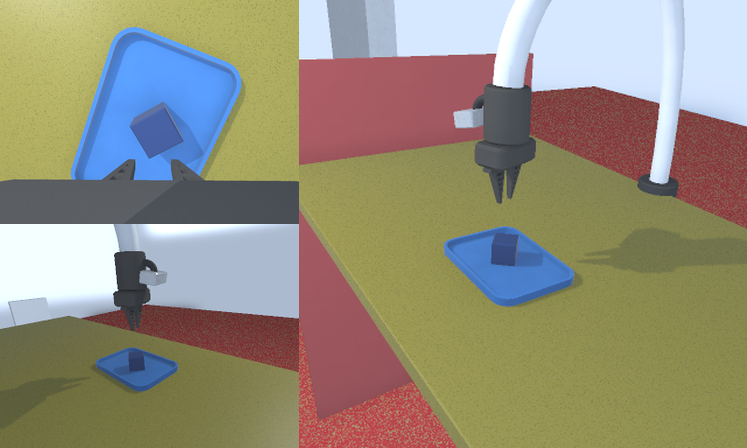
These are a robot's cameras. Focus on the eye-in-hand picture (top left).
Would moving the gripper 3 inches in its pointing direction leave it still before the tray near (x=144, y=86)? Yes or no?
yes
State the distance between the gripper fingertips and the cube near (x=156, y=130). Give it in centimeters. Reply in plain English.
From the end effector fingertips to the cube near (x=156, y=130) it is 6.5 centimeters.
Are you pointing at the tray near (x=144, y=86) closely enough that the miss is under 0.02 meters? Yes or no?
no
